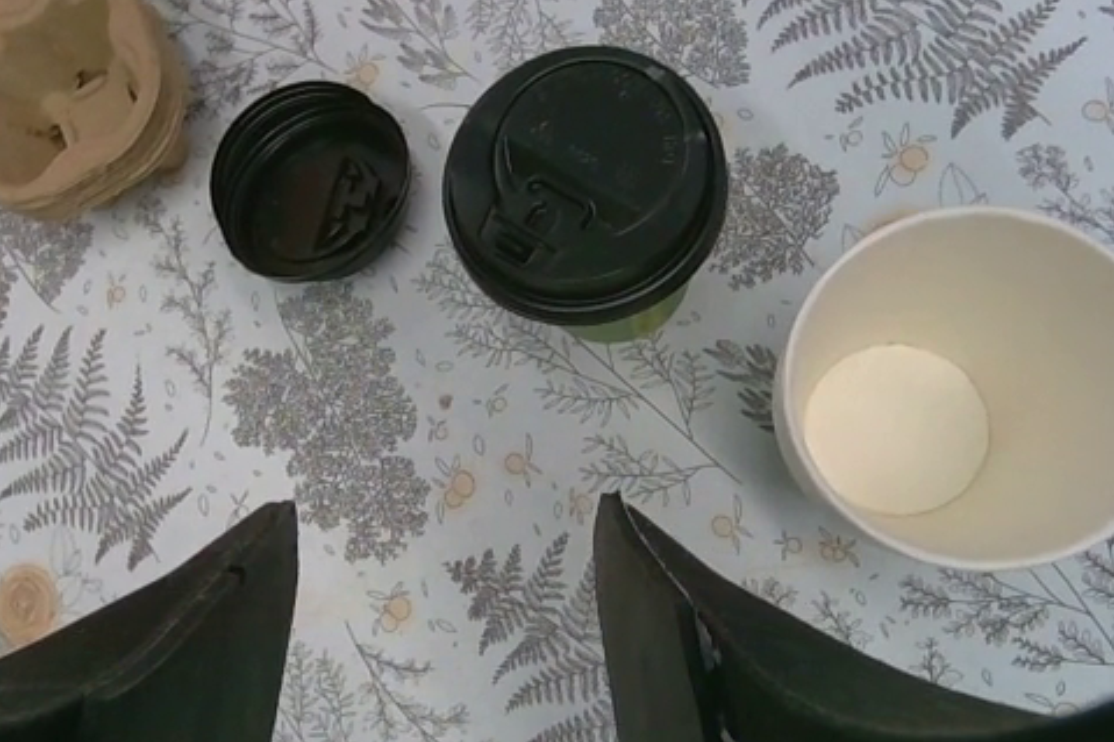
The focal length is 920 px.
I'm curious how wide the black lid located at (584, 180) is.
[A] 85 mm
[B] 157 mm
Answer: [A] 85 mm
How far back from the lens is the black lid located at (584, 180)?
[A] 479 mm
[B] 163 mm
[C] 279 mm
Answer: [C] 279 mm
